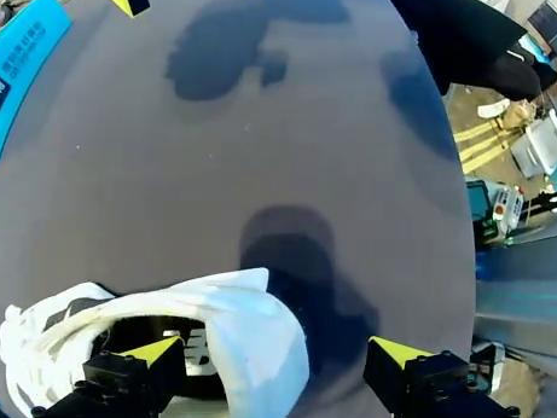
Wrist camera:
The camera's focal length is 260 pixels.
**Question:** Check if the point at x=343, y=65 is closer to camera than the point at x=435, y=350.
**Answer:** No.

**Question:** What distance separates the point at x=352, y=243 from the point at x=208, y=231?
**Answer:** 11.0 cm.

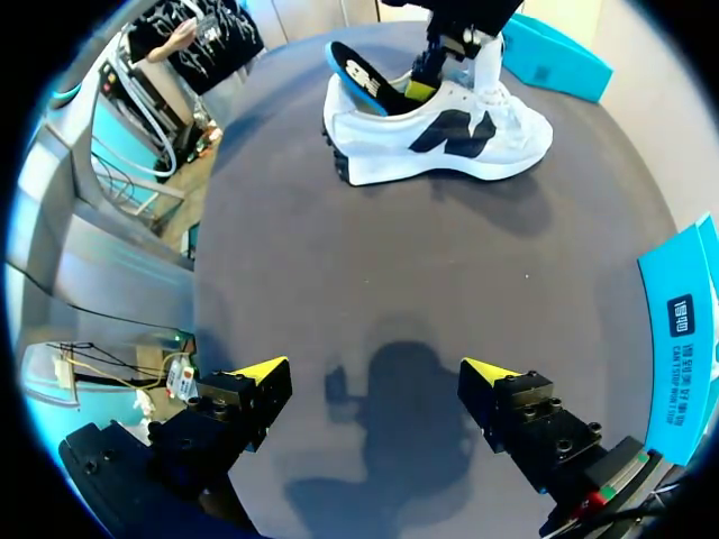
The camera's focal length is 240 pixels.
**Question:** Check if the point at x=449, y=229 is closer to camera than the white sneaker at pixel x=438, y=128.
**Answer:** No.

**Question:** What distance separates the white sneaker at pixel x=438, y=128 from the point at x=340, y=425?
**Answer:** 30.0 cm.

